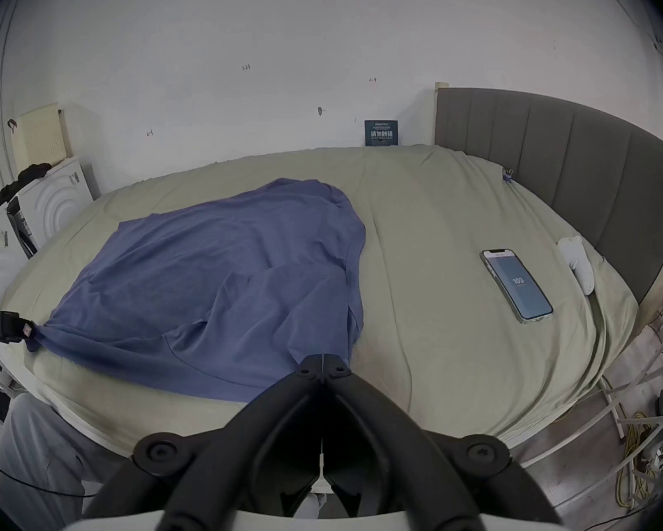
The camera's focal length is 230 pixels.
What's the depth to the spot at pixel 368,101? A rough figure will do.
Roughly 38 in from the viewpoint.
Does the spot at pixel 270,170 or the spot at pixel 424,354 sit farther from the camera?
the spot at pixel 270,170
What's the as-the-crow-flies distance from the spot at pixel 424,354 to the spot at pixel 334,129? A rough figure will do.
Close to 45 in.
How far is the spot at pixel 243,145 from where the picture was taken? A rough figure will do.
The camera is 42 in from the spot at pixel 243,145.
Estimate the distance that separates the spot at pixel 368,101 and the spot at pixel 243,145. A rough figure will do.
Estimated: 27 in.
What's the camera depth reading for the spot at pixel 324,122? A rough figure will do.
About 41 in from the camera.
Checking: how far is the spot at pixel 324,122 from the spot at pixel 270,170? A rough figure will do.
Roughly 20 in.
